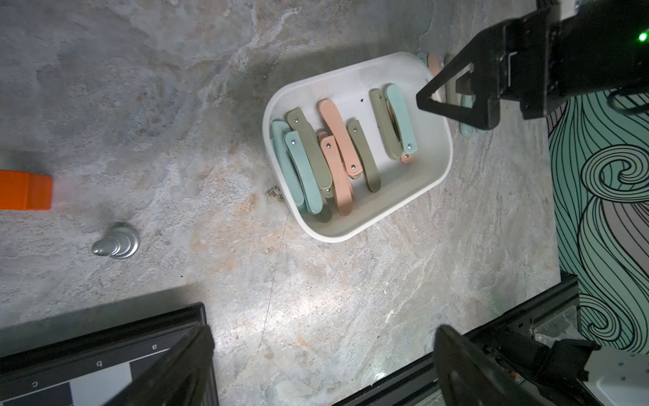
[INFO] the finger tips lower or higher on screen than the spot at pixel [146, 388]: higher
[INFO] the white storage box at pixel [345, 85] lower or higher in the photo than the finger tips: higher
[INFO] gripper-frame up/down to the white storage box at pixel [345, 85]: up 8.6 cm
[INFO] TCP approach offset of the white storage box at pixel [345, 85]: 25.8 cm
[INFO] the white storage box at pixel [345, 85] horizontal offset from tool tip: right 3.2 cm
